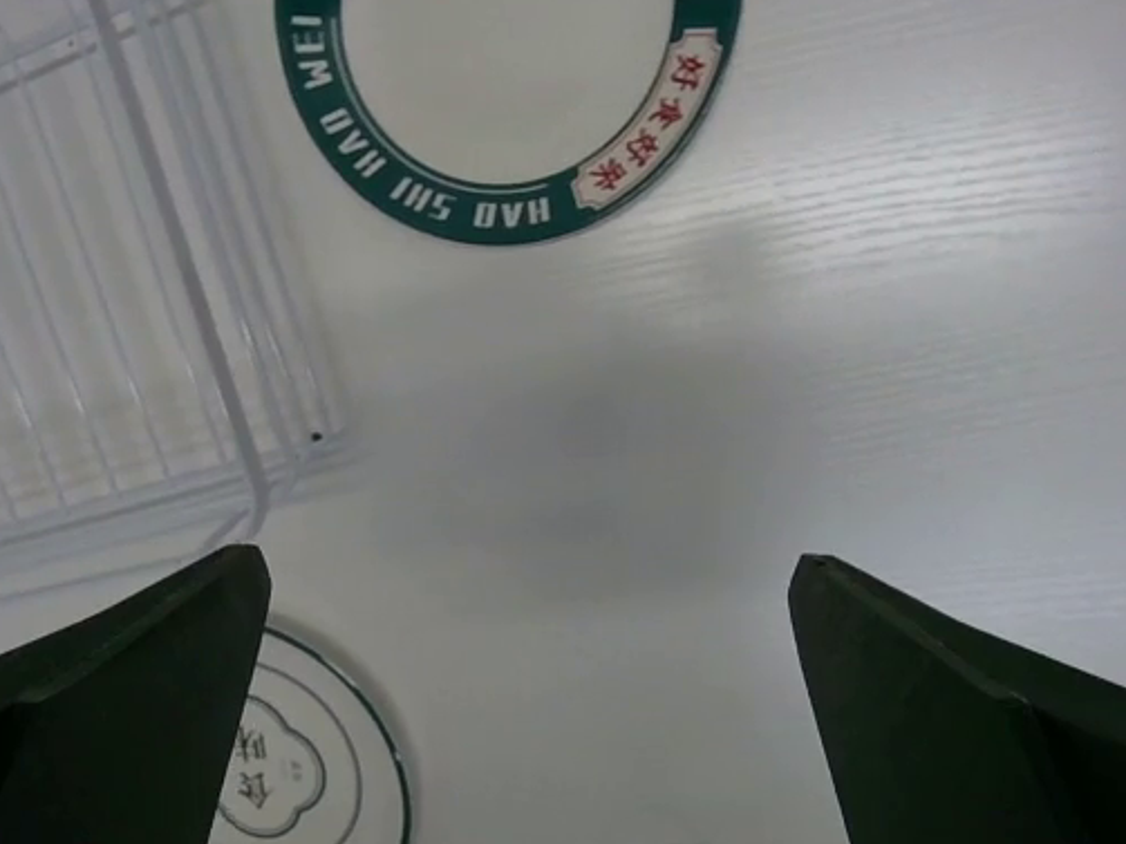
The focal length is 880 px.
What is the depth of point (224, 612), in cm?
13.1
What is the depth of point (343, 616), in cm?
41.4
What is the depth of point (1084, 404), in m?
0.331
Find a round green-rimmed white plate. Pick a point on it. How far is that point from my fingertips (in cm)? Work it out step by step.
Where the fingertips would meet: at (521, 573), depth ≈ 14.9 cm
Round green-rimmed white plate: at (504, 63), depth ≈ 34.9 cm
Ahead = object depth - fingertip depth = 34.9 - 14.9 = 20.0 cm
Right of the fingertips ≈ -1.0 cm
Down from the fingertips ≈ -17.3 cm
Distance = √(ahead² + right² + down²) = √(20.0² + (-1.0)² + (-17.3)²) = 26.5 cm
